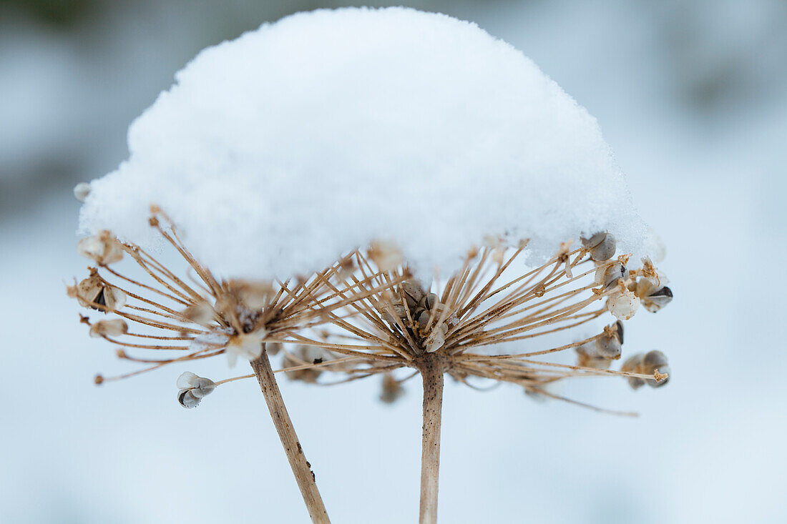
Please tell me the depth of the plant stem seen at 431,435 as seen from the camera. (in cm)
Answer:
13.5 cm
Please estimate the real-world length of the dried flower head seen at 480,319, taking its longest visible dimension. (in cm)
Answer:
4.6 cm
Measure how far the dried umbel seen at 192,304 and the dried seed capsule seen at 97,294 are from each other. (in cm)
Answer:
1.2 cm
